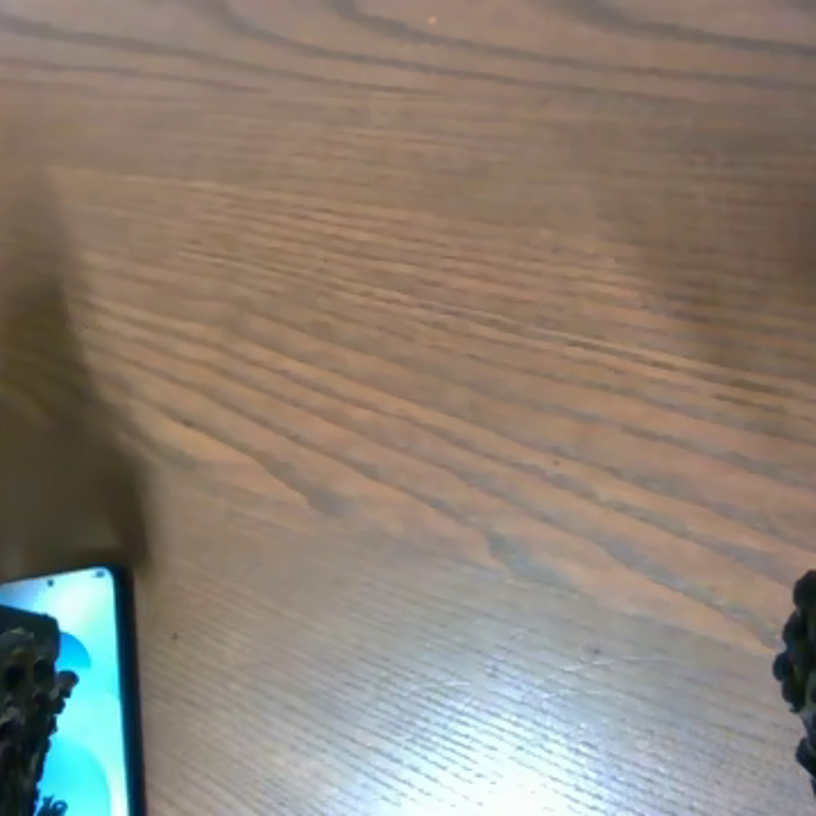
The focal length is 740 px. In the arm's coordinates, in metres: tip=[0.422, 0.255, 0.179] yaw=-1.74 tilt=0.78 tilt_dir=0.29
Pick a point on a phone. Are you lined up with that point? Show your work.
Phone: pixel (96, 767)
Going straight down, the gripper lands at: (601, 625)
Offset right in the image ≈ -0.222 m
Offset up in the image ≈ -0.065 m
Image right, in the arm's axes = (cos(yaw), sin(yaw)) = (cos(-1.74), sin(-1.74)) = (-0.168, -0.986)
Image up, in the arm's axes = (-sin(yaw), cos(yaw)) = (0.986, -0.168)
Move = offset right × image right + offset up × image up = -0.222 × (-0.168, -0.986) + (-0.065) × (0.986, -0.168) = (-0.027, 0.230) m
Target = tip + move = (0.422, 0.255) + (-0.027, 0.230) = (0.395, 0.485) m
Length of the move = √((-0.027)² + 0.230²) = 0.232 m
Lined up (within 0.02 m)? 0.232 ≥ 0.02, so no
